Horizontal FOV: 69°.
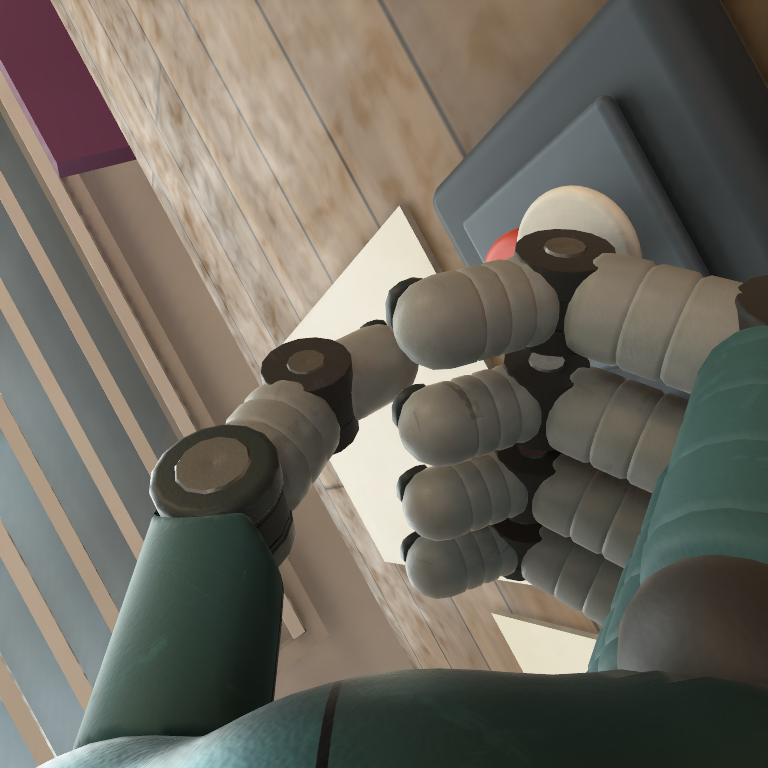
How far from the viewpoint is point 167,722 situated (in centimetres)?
6.7

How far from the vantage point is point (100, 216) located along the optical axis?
115.6cm

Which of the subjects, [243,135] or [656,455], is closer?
[656,455]

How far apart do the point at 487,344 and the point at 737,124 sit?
0.311ft

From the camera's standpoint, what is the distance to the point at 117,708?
6.9 centimetres

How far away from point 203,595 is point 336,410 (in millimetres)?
52

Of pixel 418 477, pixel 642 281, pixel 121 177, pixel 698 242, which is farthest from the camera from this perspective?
pixel 121 177

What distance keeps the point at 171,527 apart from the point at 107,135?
0.931 metres

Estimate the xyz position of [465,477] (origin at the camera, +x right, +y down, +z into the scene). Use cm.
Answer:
(1.7, 1.9, 11.5)

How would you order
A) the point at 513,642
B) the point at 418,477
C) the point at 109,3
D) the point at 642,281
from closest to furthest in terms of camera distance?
1. the point at 642,281
2. the point at 418,477
3. the point at 513,642
4. the point at 109,3

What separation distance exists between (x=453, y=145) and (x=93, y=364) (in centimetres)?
101.5

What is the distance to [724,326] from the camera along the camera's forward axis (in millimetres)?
75

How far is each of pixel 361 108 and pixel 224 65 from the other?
149 mm

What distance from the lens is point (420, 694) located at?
0.038 metres

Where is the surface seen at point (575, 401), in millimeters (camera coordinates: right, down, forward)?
(34, 3, 99)

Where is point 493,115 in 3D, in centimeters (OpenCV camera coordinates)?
(4.2, -10.2, 21.3)

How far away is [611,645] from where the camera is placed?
2.70 inches

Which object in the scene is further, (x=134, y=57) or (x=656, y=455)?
(x=134, y=57)

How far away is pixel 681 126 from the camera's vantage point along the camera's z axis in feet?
0.445

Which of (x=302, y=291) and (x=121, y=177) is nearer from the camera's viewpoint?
(x=302, y=291)

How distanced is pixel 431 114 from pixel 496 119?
37 mm

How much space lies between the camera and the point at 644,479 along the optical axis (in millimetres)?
95

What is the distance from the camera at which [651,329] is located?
3.16 inches
